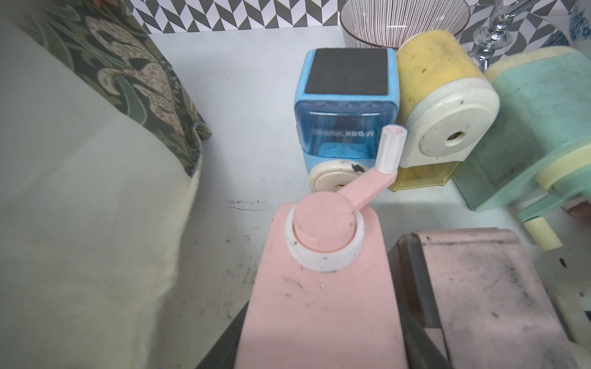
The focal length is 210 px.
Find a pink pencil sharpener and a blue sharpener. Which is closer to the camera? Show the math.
Pink pencil sharpener: at (319, 287), depth ≈ 6.8 cm
Blue sharpener: at (345, 105), depth ≈ 11.3 cm
Comparison: 6.8 < 11.3
Answer: pink pencil sharpener
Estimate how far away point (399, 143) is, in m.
0.086
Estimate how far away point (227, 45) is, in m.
0.336
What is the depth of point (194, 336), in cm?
13.9
